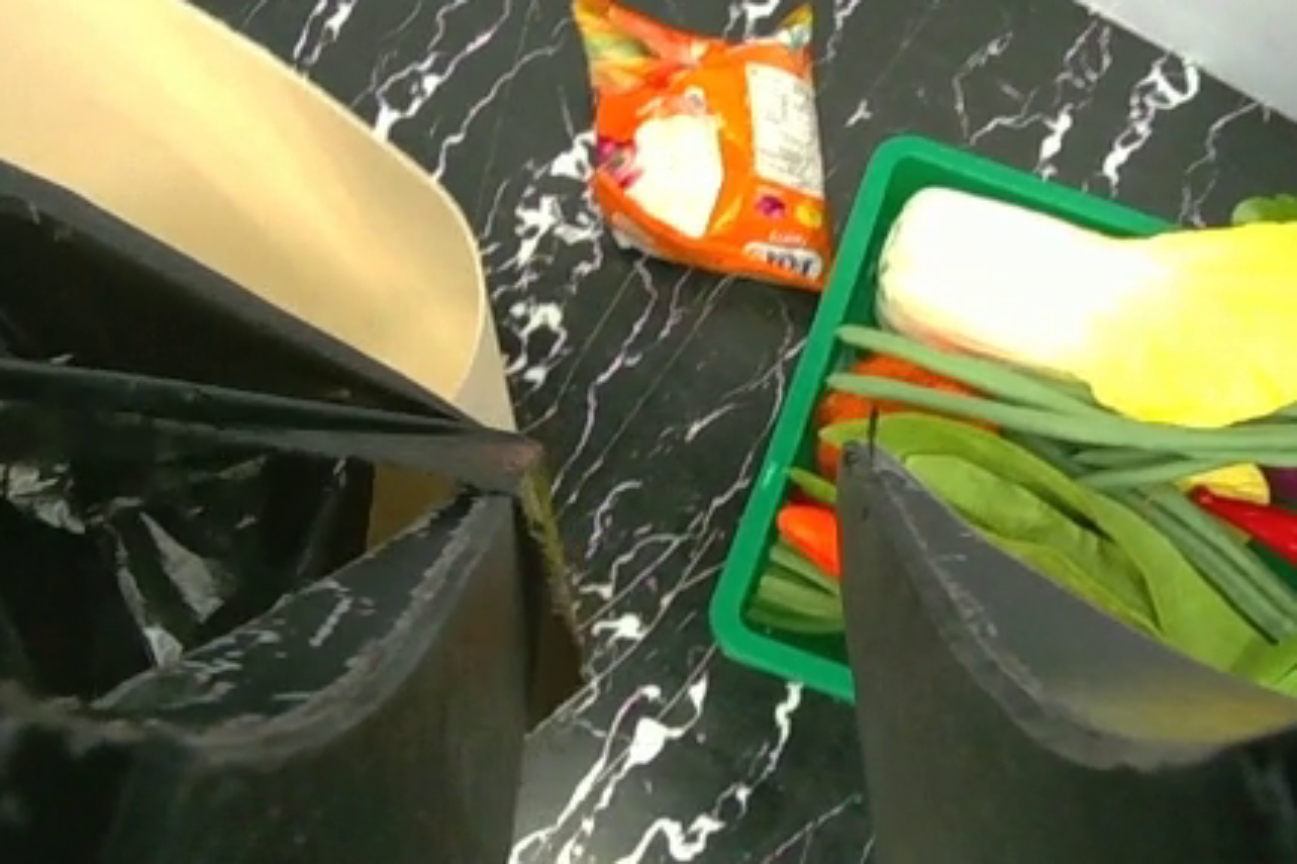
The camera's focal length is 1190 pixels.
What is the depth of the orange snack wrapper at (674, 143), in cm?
59.2
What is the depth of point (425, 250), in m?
0.334
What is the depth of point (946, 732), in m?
0.087
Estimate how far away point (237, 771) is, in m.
0.051
